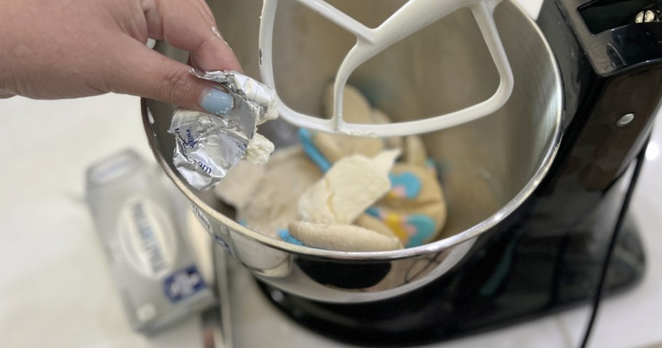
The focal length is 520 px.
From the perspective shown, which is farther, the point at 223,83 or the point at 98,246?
the point at 98,246

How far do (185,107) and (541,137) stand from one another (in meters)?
0.22

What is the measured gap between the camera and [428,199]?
1.46ft

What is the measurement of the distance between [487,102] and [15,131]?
1.69 feet

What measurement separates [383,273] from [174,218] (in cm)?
28

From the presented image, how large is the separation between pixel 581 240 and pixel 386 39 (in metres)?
0.24

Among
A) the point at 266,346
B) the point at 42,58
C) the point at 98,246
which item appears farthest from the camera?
the point at 98,246

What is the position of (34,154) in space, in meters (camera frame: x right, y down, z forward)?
(-0.32, -0.02, 0.56)

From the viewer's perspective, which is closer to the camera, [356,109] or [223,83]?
[223,83]

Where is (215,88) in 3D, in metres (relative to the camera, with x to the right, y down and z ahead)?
(-0.06, -0.04, 0.27)

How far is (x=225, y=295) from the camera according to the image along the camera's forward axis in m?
0.45

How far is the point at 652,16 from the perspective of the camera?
30 cm

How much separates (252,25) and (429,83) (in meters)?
0.18

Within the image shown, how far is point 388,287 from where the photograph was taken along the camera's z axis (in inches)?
12.0

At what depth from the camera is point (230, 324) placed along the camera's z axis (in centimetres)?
43

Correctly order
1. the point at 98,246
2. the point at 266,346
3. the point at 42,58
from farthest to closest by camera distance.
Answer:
the point at 98,246 → the point at 266,346 → the point at 42,58

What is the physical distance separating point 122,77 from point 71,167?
1.11 feet

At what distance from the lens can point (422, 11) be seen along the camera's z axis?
0.28 m

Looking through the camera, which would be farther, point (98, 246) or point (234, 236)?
point (98, 246)

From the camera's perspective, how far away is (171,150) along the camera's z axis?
0.33m

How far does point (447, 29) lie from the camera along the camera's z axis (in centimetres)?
42

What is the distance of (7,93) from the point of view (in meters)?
0.28

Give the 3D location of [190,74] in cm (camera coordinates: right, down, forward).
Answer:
(-7, -5, 27)
